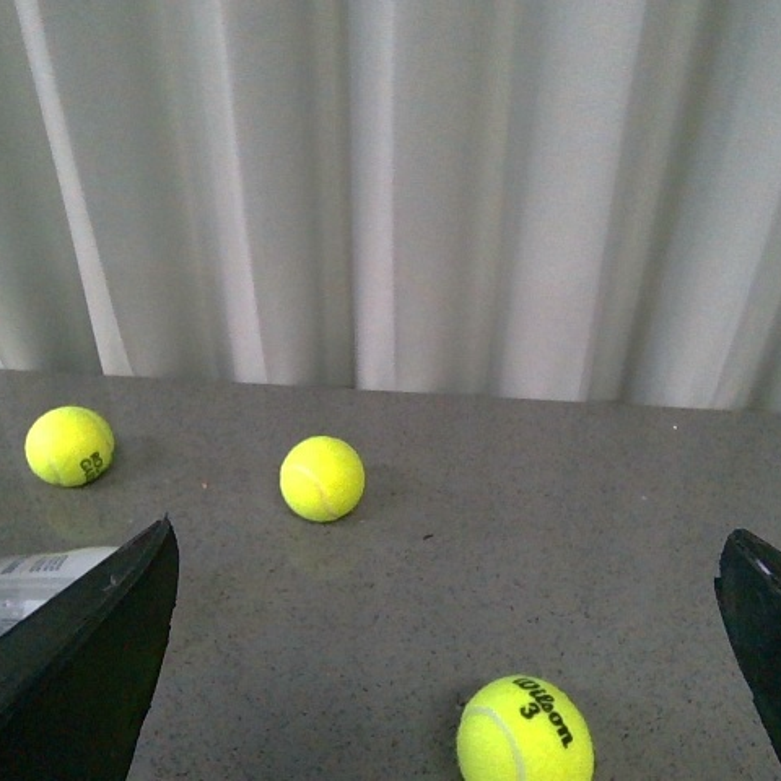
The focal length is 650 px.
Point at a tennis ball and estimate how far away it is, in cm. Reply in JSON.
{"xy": [523, 731], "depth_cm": 30.9}
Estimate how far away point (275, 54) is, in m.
0.565
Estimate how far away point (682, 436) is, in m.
0.656
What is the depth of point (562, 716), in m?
0.318
